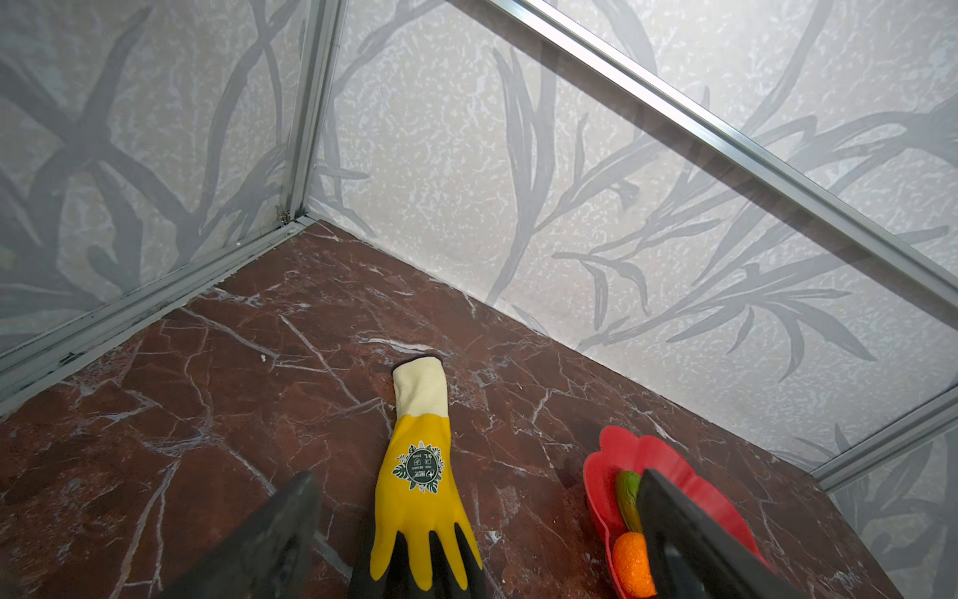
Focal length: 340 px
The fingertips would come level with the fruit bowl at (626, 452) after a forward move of 24.3 cm.
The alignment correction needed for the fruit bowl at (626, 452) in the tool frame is 19.8 cm to the right and 27.6 cm down.
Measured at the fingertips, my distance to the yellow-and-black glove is 21.3 cm.
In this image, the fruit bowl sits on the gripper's right.
